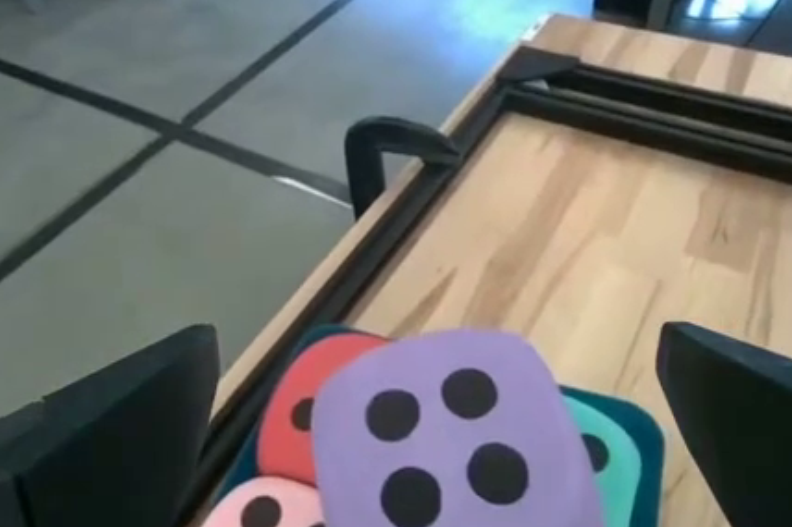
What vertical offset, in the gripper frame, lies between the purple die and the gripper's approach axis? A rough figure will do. Shift 64 millimetres down to line up.
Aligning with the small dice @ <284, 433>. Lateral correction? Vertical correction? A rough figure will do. Move the gripper 60 millimetres left and 119 millimetres down.
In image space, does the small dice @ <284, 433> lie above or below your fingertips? In the picture, the small dice @ <284, 433> is below the fingertips.
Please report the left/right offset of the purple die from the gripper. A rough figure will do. Roughly 7 millimetres right for the purple die.
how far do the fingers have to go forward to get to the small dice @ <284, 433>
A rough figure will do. Around 129 millimetres to go.
